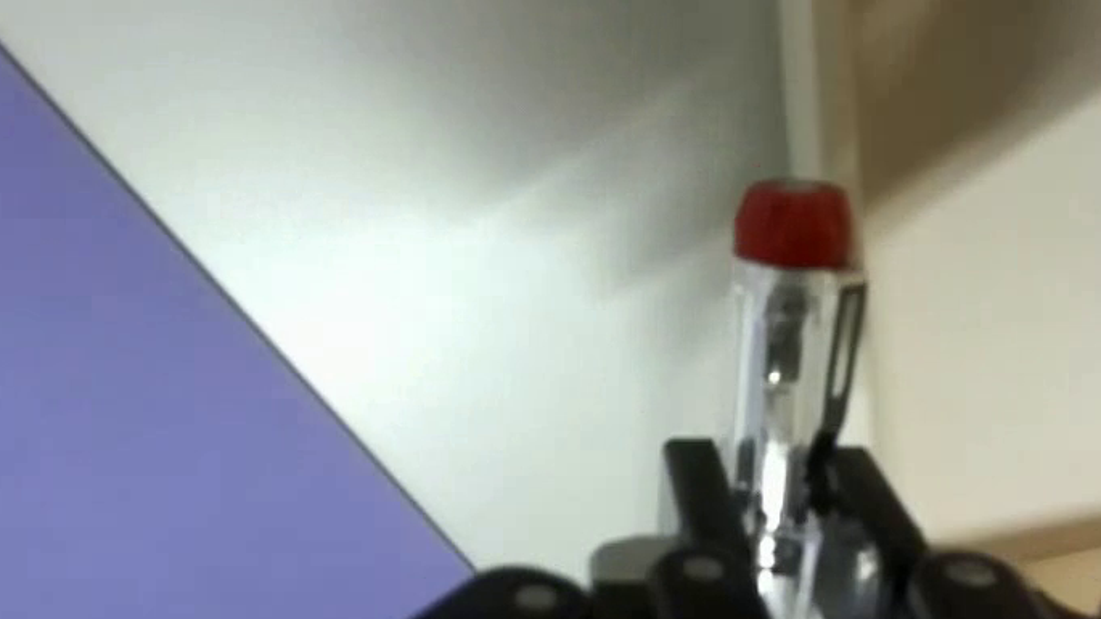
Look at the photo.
Q: What's the minimum gripper opening that fits around the red cap?
A: ~0.016 metres.
